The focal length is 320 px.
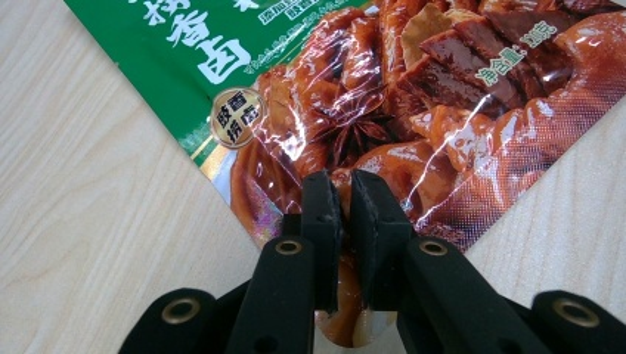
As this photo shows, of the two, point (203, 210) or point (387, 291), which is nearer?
point (387, 291)

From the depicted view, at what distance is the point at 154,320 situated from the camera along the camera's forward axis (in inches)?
2.10

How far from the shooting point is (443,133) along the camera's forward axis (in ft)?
0.36

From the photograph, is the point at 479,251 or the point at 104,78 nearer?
the point at 479,251

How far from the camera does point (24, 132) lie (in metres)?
0.15

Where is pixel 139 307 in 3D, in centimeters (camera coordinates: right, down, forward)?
(-6.3, 4.8, 11.5)

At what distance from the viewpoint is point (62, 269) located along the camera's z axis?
12.5 cm

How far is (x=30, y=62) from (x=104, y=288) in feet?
0.45

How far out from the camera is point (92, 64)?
164 mm

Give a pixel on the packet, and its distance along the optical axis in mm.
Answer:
(414, 96), 115 mm

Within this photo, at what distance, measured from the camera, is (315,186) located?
3.46 inches

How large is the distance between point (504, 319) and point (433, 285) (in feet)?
0.04

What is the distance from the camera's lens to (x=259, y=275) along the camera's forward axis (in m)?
0.06

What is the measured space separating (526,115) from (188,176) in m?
0.13

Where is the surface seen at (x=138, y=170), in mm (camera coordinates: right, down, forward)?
(-74, -3, 137)

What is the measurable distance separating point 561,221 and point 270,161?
3.99 inches

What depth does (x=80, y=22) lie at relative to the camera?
0.18 meters
